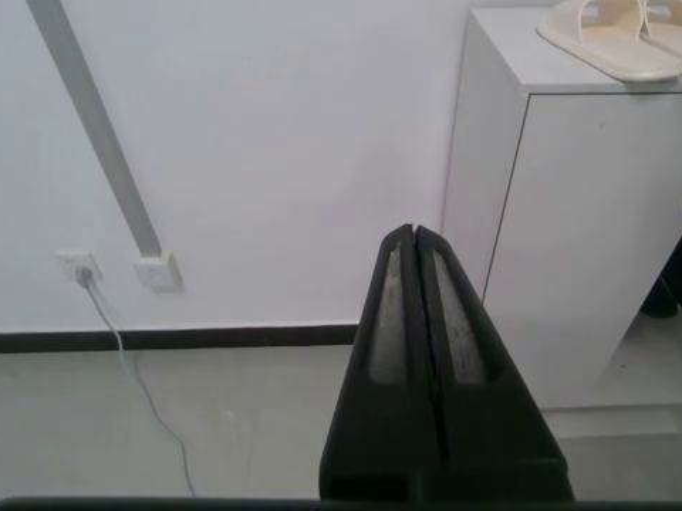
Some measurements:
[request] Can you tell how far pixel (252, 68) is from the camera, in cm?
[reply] About 75.5 centimeters.
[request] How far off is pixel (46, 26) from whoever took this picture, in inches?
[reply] About 27.6 inches.
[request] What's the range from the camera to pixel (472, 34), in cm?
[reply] About 65.9 centimeters.
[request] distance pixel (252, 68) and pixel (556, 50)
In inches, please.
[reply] About 18.1 inches.
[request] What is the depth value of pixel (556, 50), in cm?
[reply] About 53.3 centimeters.
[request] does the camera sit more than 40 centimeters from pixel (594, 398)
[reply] Yes.
